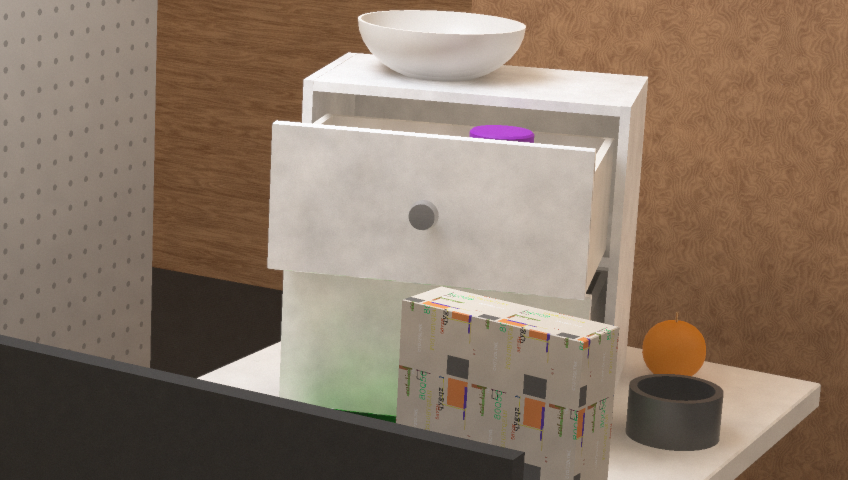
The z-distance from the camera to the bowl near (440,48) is 7 ft.
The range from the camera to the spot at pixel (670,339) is 7 ft.
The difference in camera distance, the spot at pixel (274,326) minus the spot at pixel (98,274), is 7 ft.
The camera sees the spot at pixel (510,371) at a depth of 5 ft.
